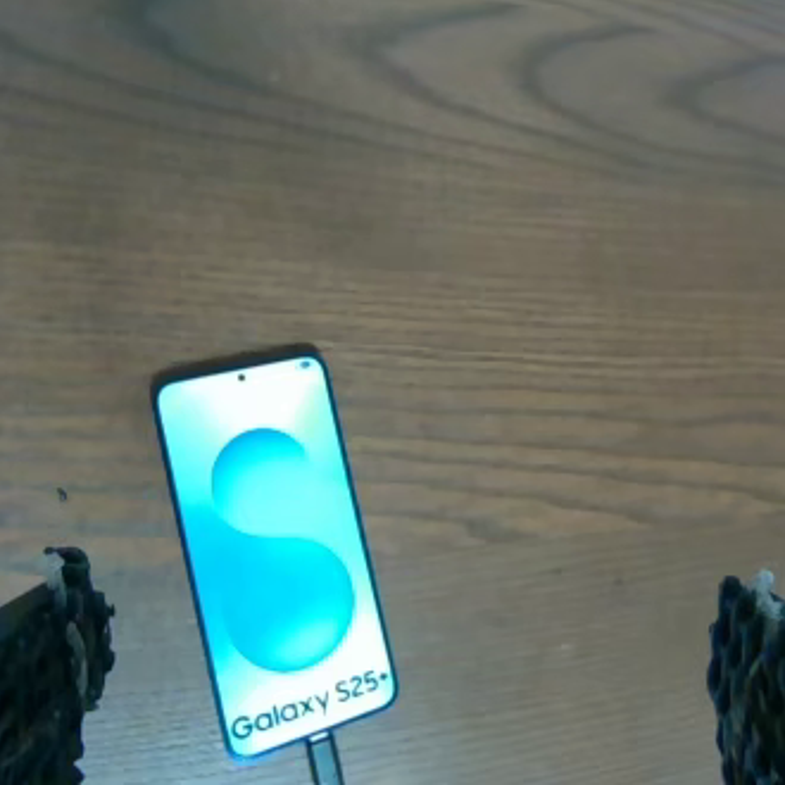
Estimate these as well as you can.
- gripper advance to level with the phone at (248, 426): 20.8 centimetres
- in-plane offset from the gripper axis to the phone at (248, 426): left 7.0 centimetres, down 9.7 centimetres
